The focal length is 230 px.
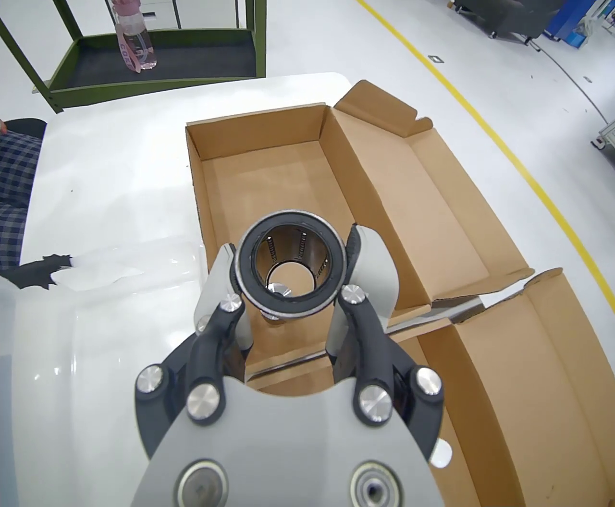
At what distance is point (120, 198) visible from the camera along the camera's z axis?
0.333 m

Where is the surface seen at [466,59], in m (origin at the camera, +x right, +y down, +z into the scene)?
(1.472, -1.578, 1.830)

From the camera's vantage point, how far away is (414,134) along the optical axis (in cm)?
44.2

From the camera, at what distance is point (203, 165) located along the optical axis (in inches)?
14.24

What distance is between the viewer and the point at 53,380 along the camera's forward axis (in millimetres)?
224

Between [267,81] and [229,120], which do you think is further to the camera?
[267,81]

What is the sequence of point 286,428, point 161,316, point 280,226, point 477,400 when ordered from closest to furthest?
point 286,428 < point 280,226 < point 477,400 < point 161,316

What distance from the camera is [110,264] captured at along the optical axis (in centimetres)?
21.0

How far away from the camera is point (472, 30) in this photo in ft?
7.042

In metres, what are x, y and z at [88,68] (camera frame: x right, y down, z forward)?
(-0.714, -0.594, 0.725)

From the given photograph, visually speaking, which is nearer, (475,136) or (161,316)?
(161,316)

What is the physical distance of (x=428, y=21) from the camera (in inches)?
82.75

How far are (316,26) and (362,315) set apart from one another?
8.237 feet

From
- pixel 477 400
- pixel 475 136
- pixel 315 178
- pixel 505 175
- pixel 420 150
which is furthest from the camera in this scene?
pixel 475 136

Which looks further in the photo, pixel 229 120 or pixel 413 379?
pixel 229 120

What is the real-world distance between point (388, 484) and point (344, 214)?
31.5 cm

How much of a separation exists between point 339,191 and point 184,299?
10.34 inches

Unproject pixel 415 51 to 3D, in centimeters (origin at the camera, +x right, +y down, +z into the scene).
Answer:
(98.2, -158.0, 179.0)

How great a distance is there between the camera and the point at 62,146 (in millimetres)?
365

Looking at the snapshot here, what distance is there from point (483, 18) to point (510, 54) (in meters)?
0.737

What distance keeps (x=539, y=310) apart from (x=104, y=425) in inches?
22.20

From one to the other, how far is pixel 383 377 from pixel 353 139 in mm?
322

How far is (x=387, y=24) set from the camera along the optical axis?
6.412 ft
